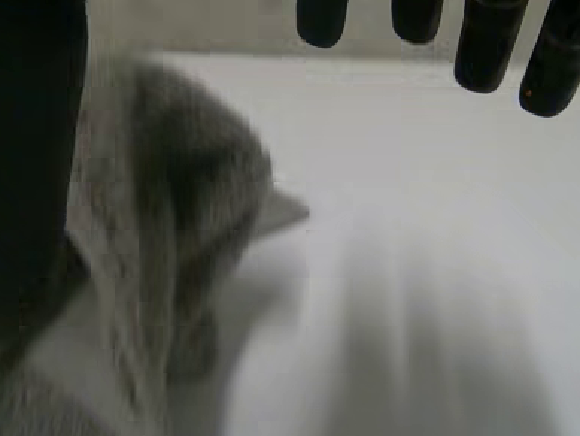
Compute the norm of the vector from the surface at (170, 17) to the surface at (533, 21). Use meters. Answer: 0.432
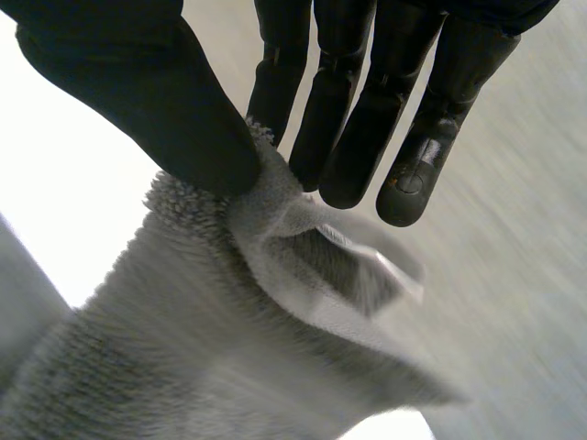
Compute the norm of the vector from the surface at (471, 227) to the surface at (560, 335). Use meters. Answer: 0.217
